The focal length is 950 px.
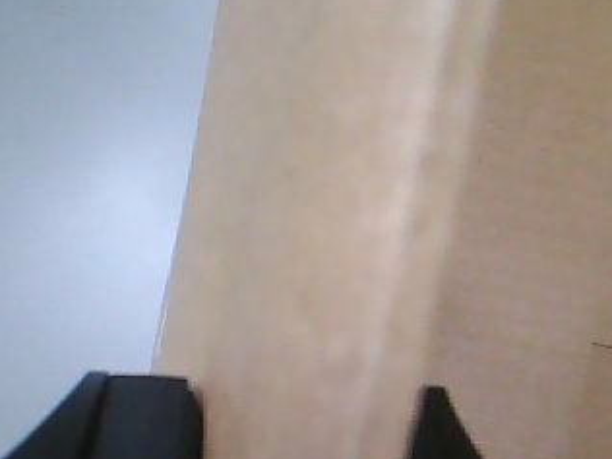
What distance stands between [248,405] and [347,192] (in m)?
0.024

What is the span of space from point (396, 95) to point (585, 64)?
29.0cm

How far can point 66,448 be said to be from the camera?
89mm

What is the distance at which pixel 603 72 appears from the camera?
13.47 inches

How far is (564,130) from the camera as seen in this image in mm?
339

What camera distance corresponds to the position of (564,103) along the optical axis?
0.339m

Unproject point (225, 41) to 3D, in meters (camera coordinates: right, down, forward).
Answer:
(-0.019, -0.044, 0.226)

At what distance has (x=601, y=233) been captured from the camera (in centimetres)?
34.0

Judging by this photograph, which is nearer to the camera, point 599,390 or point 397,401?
point 397,401

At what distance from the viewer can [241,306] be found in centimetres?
10.4

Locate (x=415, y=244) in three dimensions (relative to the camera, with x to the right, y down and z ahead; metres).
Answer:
(0.007, 0.001, 0.065)

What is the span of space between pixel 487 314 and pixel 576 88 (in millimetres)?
85

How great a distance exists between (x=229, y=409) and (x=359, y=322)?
1.18 inches

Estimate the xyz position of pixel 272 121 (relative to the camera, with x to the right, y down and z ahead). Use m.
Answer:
(-0.004, -0.013, 0.113)

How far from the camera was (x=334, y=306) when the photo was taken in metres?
0.072

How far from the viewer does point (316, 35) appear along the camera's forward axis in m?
0.094

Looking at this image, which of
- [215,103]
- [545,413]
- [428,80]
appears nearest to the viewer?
[428,80]

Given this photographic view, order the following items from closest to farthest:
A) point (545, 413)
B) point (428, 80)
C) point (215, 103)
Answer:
point (428, 80) < point (215, 103) < point (545, 413)

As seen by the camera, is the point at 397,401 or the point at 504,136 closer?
the point at 397,401

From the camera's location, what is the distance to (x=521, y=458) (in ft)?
1.069

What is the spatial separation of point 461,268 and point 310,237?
257mm

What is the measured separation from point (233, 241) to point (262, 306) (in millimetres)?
28

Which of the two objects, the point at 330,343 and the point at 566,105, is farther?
the point at 566,105
